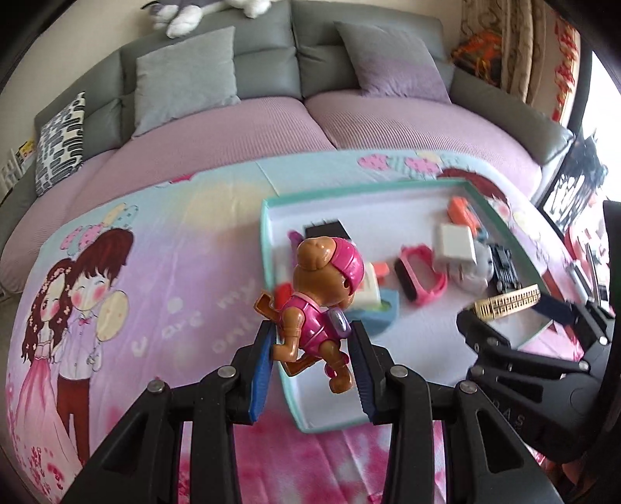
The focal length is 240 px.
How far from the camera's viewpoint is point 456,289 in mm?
211

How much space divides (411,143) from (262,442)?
1.862 ft

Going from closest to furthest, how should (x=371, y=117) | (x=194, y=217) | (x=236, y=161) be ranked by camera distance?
(x=194, y=217) → (x=236, y=161) → (x=371, y=117)

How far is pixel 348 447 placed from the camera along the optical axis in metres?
0.139

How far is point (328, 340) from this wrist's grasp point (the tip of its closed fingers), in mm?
22

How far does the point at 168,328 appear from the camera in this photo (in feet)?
0.663

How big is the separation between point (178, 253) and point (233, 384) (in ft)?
0.761

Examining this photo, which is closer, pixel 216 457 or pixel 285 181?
pixel 216 457

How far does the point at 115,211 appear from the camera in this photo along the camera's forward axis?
1.050 ft

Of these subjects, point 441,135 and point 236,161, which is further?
point 441,135

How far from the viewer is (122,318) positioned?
0.207 metres

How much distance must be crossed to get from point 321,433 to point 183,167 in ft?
1.602

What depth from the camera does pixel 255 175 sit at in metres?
0.340

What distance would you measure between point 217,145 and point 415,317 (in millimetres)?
485

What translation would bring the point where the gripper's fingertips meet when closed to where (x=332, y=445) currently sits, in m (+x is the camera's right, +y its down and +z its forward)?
(0.017, 0.098, 0.010)

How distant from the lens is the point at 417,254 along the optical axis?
0.231 metres

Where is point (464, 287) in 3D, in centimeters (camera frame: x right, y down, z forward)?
(15.7, 2.1, 20.5)

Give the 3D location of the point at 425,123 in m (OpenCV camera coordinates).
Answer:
(0.307, -0.380, 0.490)

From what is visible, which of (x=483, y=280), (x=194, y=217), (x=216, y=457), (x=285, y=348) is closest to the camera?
(x=216, y=457)

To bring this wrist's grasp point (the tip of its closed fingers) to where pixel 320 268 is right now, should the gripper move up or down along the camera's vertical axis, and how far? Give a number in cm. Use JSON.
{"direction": "up", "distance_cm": 3.4}

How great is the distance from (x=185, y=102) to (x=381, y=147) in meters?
0.641

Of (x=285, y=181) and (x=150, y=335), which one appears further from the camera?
(x=285, y=181)

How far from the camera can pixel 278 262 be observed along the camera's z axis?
0.239 metres

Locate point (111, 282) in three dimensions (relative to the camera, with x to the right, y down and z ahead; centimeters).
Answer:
(-25.8, 2.0, 23.2)

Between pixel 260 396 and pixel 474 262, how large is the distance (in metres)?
0.201

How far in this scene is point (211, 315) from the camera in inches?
8.34

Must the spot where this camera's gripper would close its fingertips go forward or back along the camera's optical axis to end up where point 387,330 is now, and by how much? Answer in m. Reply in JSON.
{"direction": "forward", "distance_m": 0.063}
